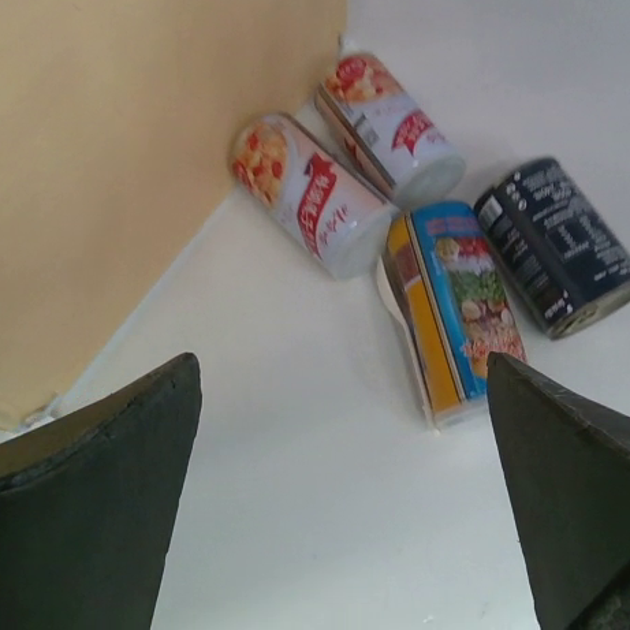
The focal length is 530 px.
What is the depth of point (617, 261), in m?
0.330
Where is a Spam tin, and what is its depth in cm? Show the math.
Position in the image: (437, 280)
Opposite edges: (414, 212), (484, 402)
Apparent size = √((484 − 414)² + (402 − 212)²) = 202 px
True size ≈ 13.2 cm
Distance = focal length × true size / apparent size = 530 × 13.2 / 202 = 34.6 cm
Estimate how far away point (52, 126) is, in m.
0.245
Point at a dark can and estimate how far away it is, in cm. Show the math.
Position in the image: (566, 261)
Opposite edges: (512, 281), (599, 214)
Apparent size = √((599 − 512)² + (281 − 214)²) = 110 px
True size ≈ 7.0 cm
Distance = focal length × true size / apparent size = 530 × 7.0 / 110 = 33.7 cm
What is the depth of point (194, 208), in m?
0.391
